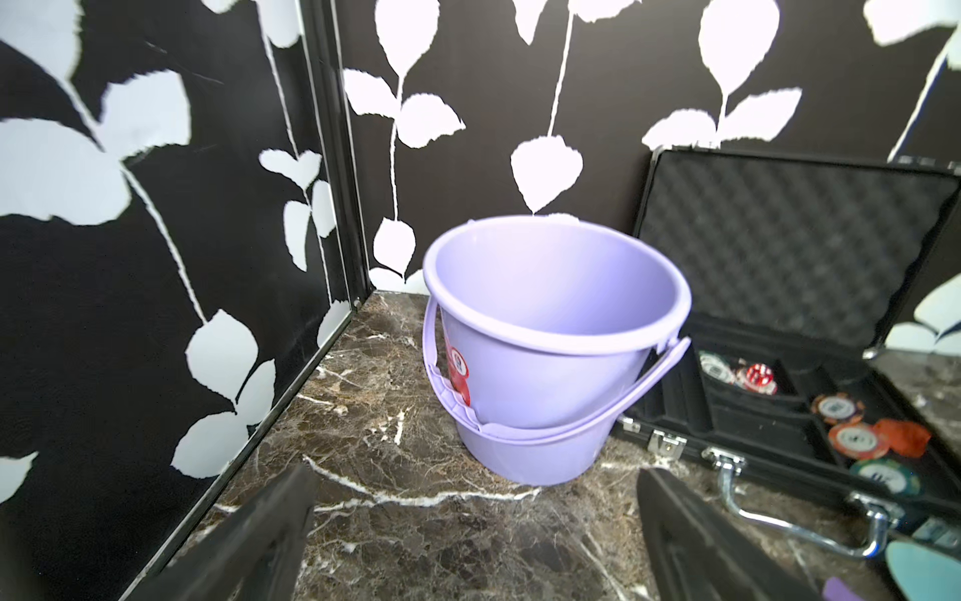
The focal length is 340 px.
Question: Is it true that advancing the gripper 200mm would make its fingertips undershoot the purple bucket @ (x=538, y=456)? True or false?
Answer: false

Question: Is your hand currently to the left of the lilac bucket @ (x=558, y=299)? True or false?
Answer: true

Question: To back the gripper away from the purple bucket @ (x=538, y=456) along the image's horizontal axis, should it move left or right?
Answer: left

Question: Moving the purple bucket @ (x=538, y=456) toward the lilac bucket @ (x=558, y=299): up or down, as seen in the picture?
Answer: up

